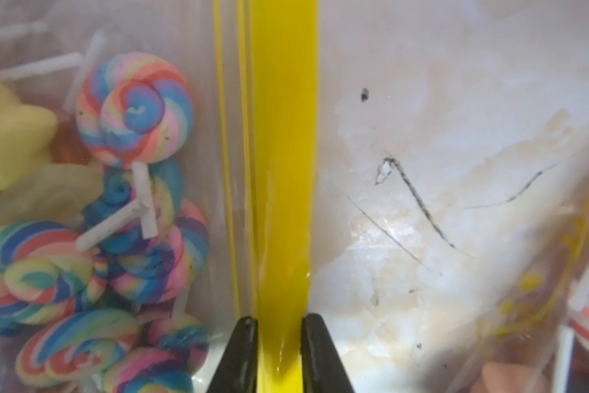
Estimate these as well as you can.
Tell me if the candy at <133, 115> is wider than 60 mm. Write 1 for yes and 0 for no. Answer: 0
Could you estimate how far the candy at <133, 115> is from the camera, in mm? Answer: Roughly 74 mm.
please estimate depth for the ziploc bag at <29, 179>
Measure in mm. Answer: Roughly 72 mm.
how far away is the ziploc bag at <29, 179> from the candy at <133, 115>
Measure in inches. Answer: Roughly 1.1 in.
